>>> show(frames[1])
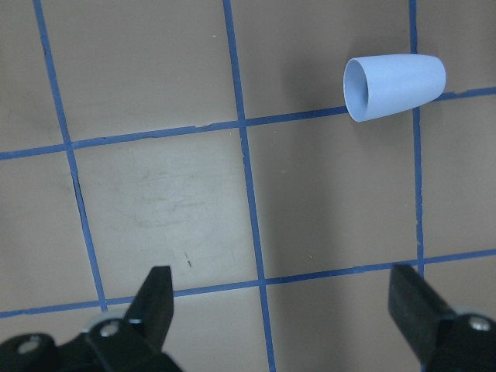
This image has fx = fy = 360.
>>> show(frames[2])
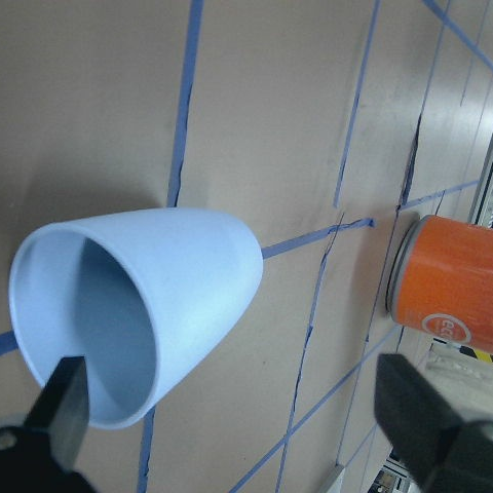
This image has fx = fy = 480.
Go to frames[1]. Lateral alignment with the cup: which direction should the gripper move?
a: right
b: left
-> a: right
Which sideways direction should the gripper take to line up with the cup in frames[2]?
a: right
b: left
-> b: left
